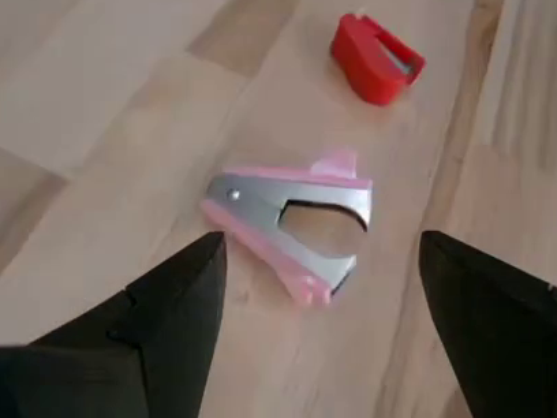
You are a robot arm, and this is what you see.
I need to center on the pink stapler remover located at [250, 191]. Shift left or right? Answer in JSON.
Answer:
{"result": "left"}
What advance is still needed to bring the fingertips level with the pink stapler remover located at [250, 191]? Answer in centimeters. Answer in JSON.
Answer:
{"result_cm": 5.1}
